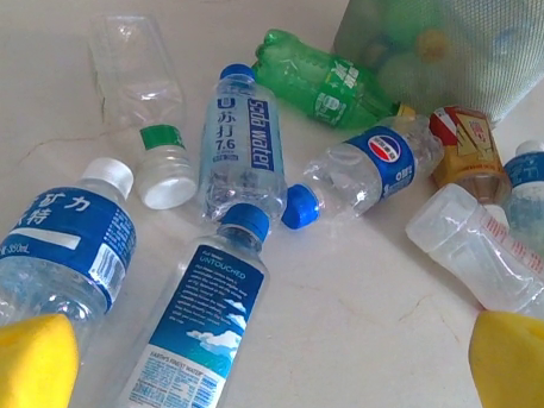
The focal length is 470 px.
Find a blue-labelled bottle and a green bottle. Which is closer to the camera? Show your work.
Blue-labelled bottle: pixel (242, 152), depth: about 31.3 cm
Green bottle: pixel (339, 93), depth: about 41.9 cm
Compare the depths: 31.3 < 41.9
Answer: blue-labelled bottle
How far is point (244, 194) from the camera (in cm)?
29.8
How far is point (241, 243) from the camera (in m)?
0.29
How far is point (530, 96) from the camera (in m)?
0.64
